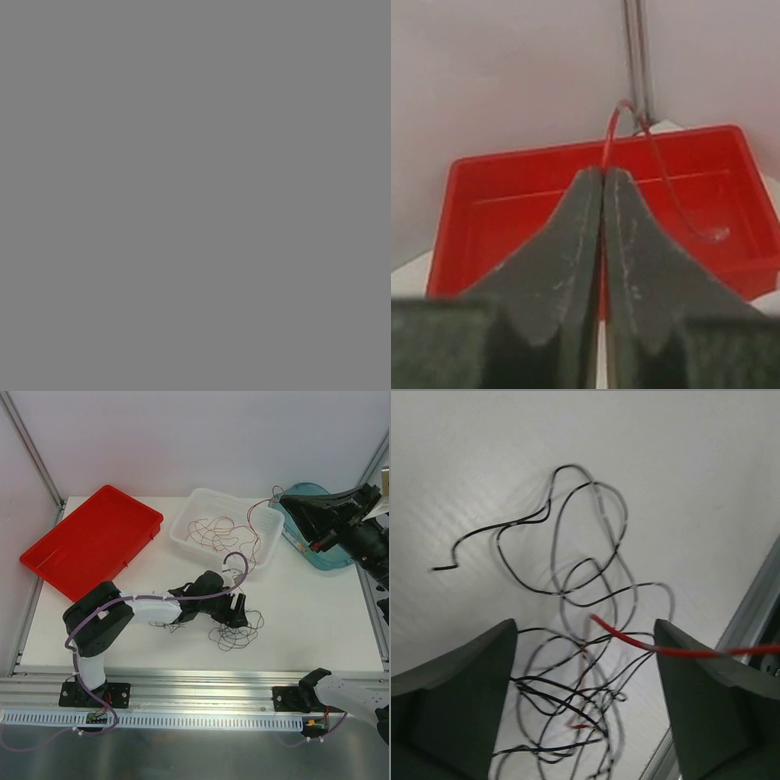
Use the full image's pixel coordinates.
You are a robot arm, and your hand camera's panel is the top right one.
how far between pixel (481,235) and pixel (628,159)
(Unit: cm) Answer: 24 centimetres
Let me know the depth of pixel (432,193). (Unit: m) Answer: 1.05 metres
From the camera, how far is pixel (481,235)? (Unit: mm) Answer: 1023 millimetres
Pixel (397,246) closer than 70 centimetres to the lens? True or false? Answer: false
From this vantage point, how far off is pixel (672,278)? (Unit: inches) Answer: 4 inches
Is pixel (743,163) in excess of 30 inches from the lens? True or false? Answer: true
